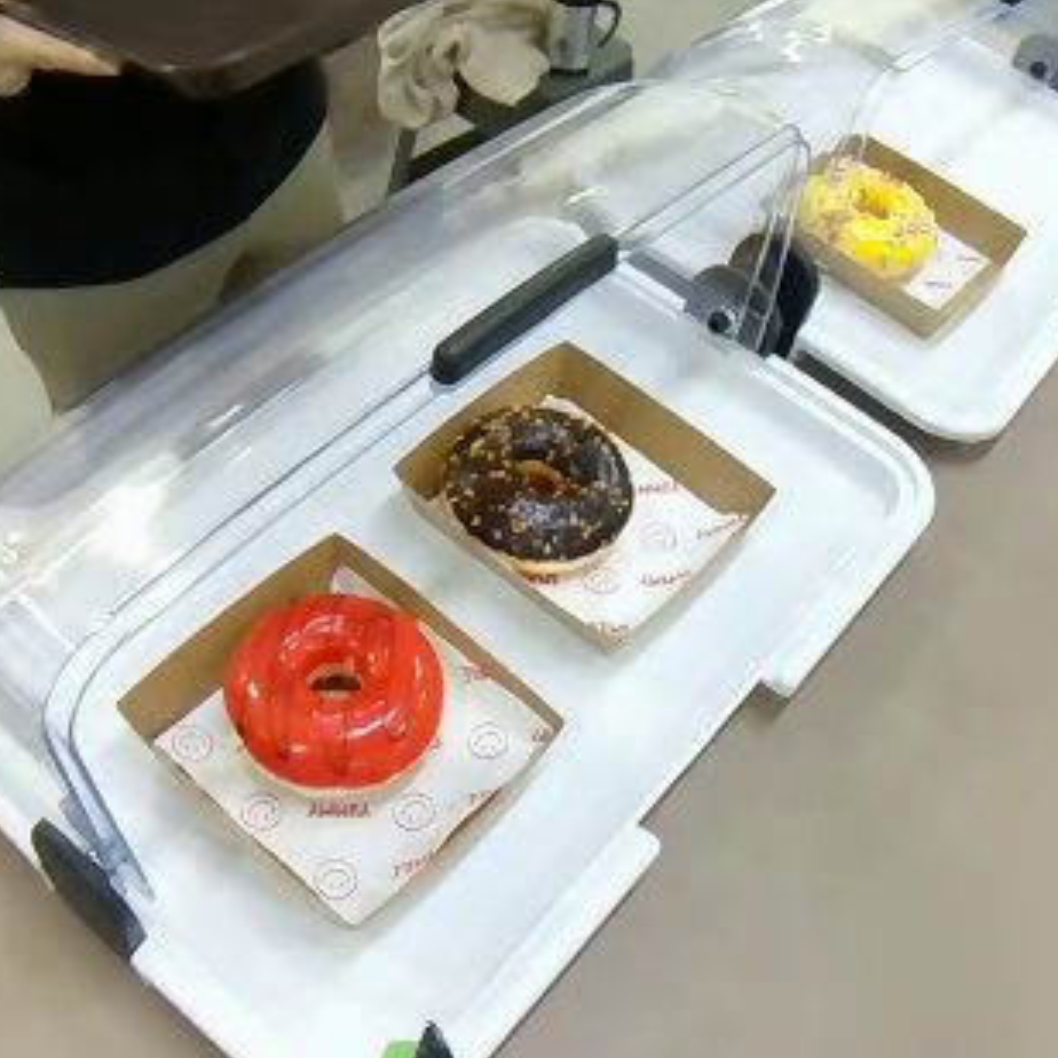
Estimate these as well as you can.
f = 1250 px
Question: Which half of the frame is the better place to drop a tool that must not touch the yellow sprinkled donut at (870, 214), left or right?
Answer: left

Question: To guard the red donut at (334, 685) against a sideways collision with the chocolate donut at (534, 482), on which side of the red donut at (334, 685) should a bumper go, left or right?
Answer: right

Question: To crop this photo so the red donut at (334, 685) stays in but the chocolate donut at (534, 482) is cut off, which side should I trim from, right or left?
Answer: right

